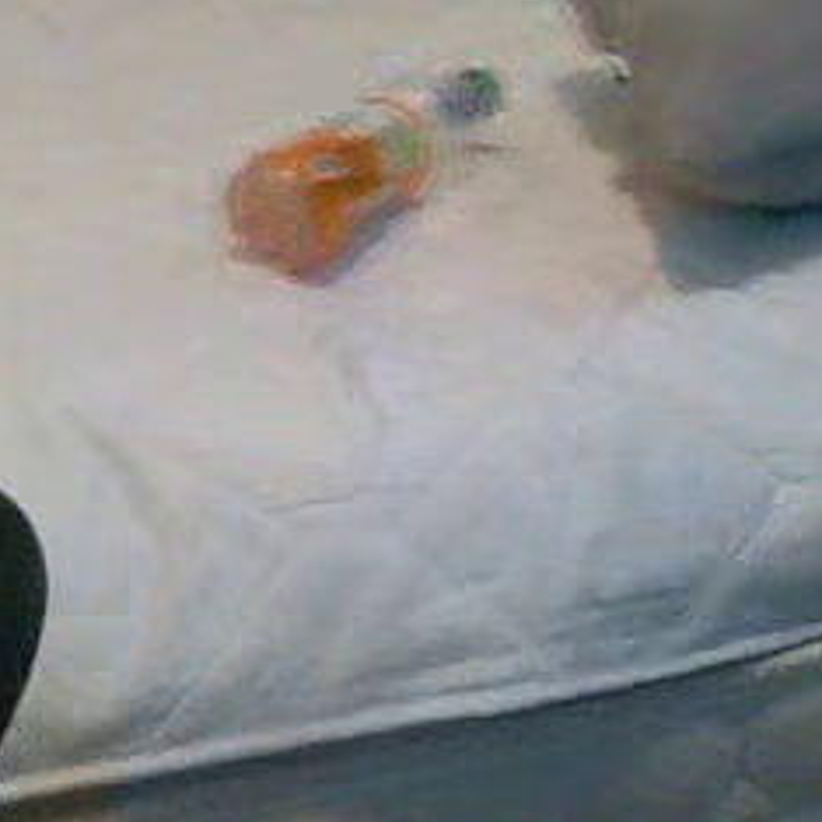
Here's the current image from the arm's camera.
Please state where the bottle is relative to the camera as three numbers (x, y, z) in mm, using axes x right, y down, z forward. (-27, -113, 628)
